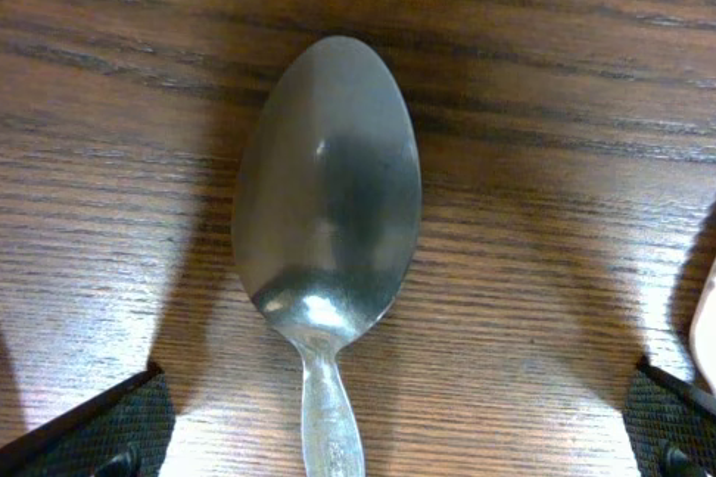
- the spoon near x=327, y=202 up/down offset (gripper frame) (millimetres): up 46
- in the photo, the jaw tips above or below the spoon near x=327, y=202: below
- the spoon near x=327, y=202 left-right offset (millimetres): left 9
